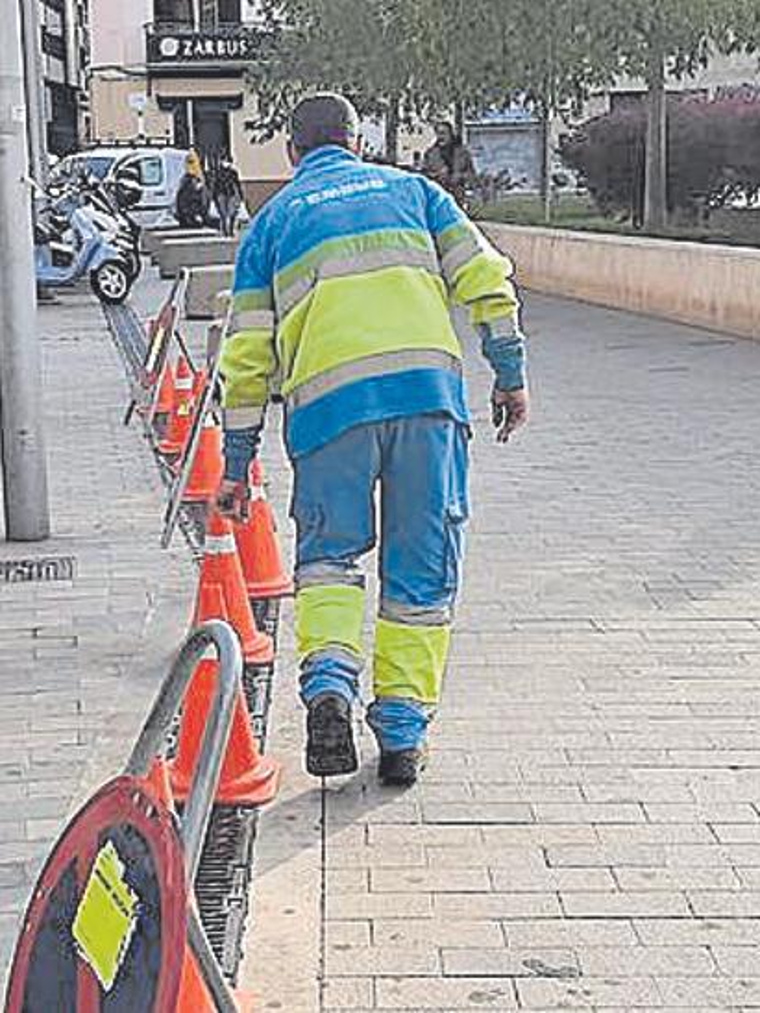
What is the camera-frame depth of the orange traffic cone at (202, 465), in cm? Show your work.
Opposite edges: (214, 426), (198, 502)
Physical span across the line of sight ≈ 31.1 cm
Span in pixels = √((214 − 198)² + (502 − 426)²) = 78 px
Focal length ≈ 2060 px
Distance from the camera = focal length × physical span / span in pixels = 2060 × 31.1 / 78 = 821.4 cm
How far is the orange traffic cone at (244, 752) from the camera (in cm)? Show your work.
Opposite edges: (216, 662), (216, 803)
Physical span across the line of sight ≈ 34.1 cm
Span in pixels = 803 − 662 = 141 px
Distance from the camera = focal length × physical span / span in pixels = 2060 × 34.1 / 141 = 498.2 cm
